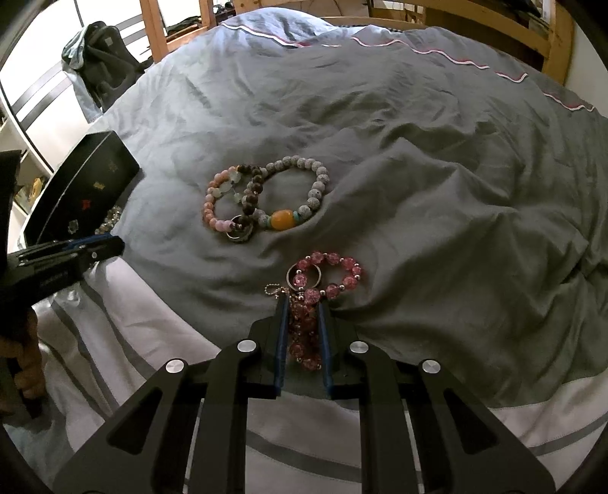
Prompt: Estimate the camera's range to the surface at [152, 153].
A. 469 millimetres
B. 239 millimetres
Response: B. 239 millimetres

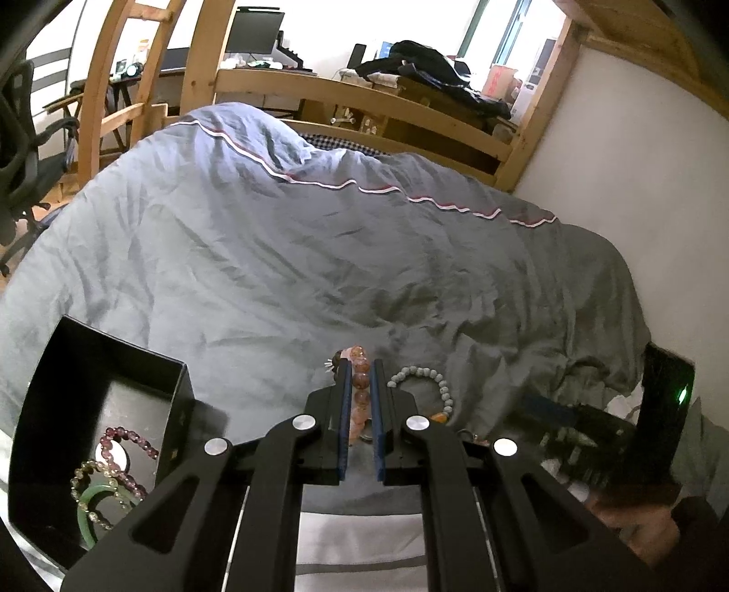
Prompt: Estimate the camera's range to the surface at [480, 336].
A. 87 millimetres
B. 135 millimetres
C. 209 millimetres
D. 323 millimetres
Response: D. 323 millimetres

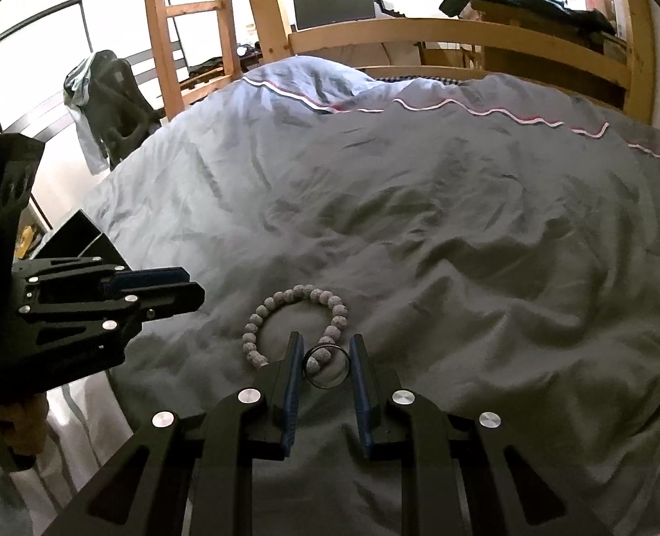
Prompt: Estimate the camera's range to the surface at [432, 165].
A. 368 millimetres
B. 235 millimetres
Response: B. 235 millimetres

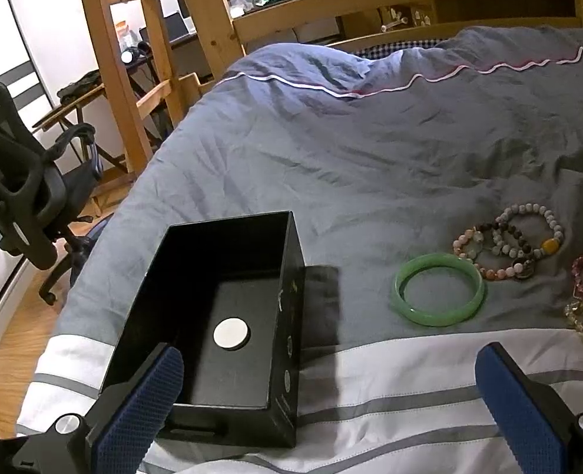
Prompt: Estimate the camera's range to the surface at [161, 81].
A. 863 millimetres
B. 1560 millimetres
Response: A. 863 millimetres

